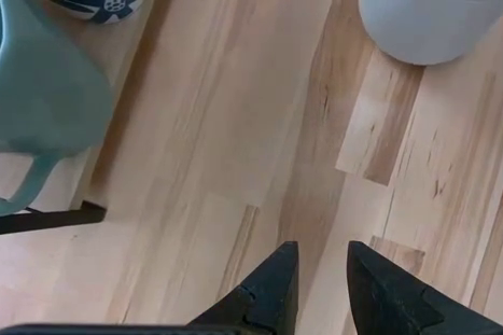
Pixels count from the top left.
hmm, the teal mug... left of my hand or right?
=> Left.
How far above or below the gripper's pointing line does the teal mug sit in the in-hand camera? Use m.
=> Up: 0.044 m.
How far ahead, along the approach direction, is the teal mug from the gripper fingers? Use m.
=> Approximately 0.065 m.
